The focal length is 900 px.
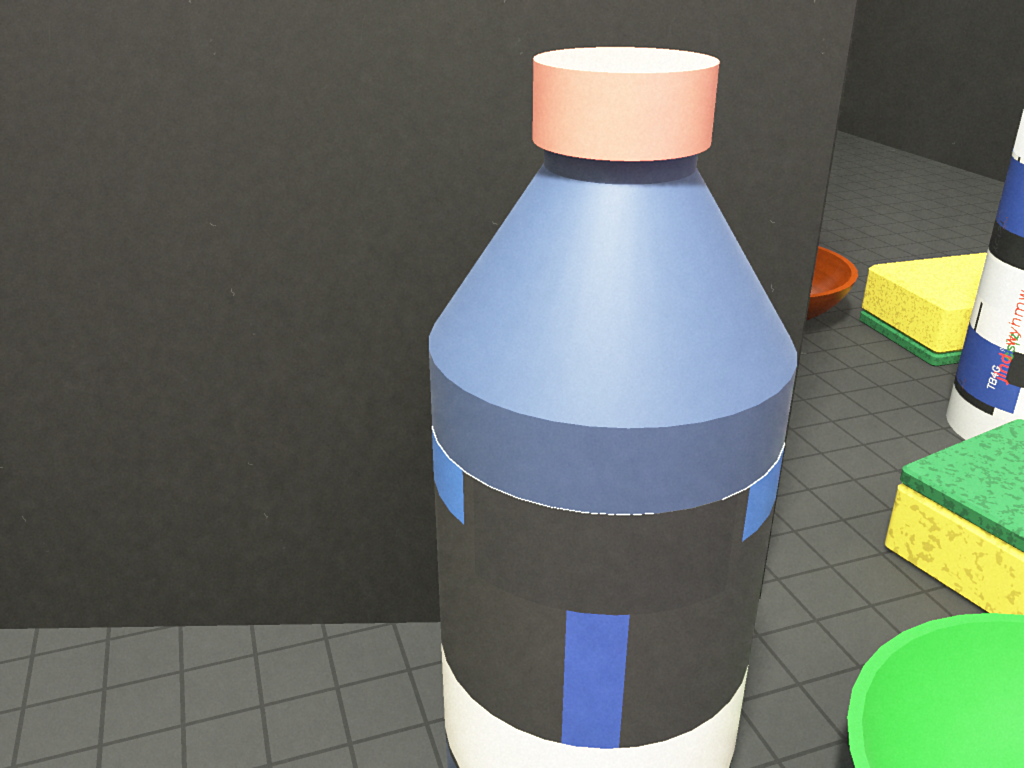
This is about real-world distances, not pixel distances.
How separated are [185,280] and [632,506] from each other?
0.417 feet

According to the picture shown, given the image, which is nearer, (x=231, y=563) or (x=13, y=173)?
(x=13, y=173)

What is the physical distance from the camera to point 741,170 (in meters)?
0.206

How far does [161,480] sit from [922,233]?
20.63 inches

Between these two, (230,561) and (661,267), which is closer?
(661,267)

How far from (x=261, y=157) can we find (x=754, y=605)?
0.467ft

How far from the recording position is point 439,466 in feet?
0.554

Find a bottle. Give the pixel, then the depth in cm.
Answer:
[606, 439], 14.1 cm

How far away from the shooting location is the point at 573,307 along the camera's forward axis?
14.3 centimetres

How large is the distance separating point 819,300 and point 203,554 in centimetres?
30.4

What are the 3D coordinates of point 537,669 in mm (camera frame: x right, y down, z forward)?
(5, 53, 166)

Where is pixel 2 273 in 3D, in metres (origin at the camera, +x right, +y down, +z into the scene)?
(-0.120, -0.026, 0.213)

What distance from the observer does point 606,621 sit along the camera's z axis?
6.20 inches

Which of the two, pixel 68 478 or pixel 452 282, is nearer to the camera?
pixel 452 282

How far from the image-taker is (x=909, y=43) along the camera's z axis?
78.3 cm

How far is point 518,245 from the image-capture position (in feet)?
0.495

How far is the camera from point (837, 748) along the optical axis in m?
0.225

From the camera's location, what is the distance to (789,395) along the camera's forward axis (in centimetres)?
15.8
